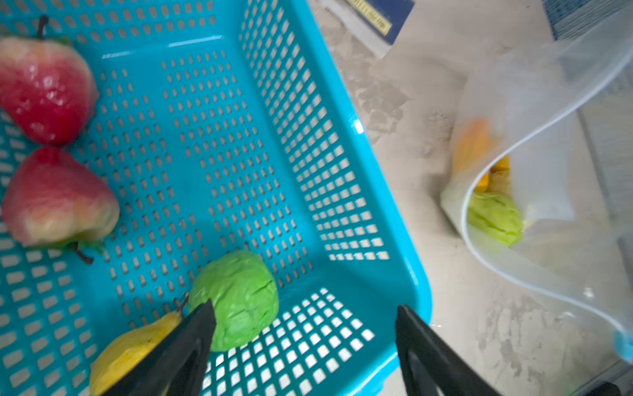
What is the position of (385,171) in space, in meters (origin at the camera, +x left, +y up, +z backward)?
(-0.109, 0.025, -0.296)

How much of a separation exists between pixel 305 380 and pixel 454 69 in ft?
1.505

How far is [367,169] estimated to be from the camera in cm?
16.3

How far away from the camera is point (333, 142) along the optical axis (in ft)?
0.632

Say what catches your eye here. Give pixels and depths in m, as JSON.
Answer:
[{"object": "green cabbage-like ball", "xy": [240, 298], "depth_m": 0.156}, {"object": "yellow toy fruit", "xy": [130, 346], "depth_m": 0.154}]

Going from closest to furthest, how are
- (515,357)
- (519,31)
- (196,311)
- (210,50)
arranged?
(196,311), (210,50), (515,357), (519,31)

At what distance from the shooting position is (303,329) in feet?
0.610

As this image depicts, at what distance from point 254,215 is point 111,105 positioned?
166 millimetres

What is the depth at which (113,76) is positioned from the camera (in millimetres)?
216

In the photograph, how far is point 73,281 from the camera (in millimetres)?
174

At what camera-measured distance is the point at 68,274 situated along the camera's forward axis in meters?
0.173

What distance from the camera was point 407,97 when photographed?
0.329m

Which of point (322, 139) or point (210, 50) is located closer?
point (322, 139)

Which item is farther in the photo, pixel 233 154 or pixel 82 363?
pixel 233 154

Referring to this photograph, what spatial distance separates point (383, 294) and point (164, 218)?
0.674ft

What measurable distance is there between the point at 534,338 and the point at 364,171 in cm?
39.6

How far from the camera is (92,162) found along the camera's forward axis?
19.9 cm

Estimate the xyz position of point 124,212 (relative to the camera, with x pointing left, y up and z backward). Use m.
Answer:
(0.162, -0.018, -0.200)
